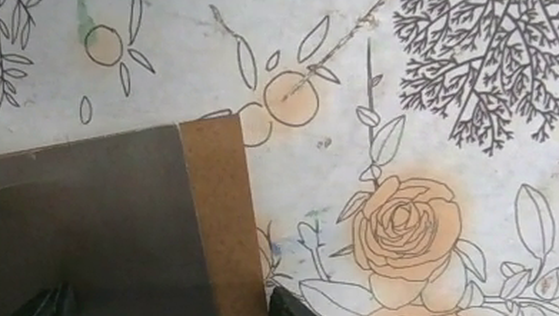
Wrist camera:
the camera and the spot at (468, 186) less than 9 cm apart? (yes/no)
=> no
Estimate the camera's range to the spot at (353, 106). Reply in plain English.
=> From where the picture was taken, the spot at (353, 106) is about 14.1 cm away.
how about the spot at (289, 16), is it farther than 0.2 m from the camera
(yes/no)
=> no
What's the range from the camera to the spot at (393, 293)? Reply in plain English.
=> In camera coordinates, the spot at (393, 293) has a depth of 15.7 cm.
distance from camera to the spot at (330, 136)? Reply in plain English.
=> In camera coordinates, the spot at (330, 136) has a depth of 14.2 cm.
